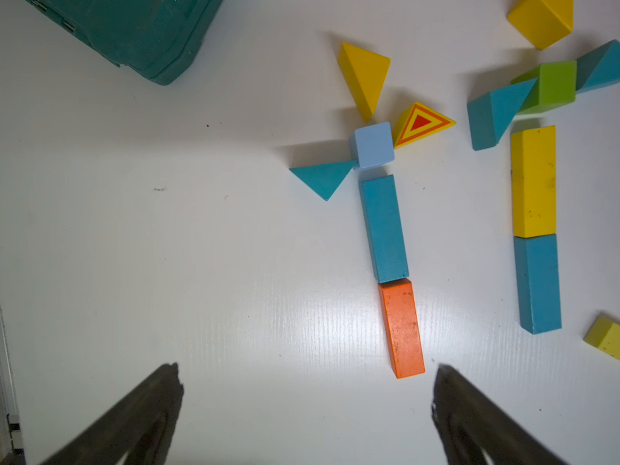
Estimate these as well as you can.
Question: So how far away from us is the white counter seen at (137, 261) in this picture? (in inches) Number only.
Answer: 9.8

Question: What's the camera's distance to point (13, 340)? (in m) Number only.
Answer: 0.256

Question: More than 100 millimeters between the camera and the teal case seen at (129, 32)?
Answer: Yes.

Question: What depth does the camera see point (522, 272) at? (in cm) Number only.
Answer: 25.4

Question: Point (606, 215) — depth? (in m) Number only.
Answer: 0.256

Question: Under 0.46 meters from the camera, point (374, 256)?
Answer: Yes.

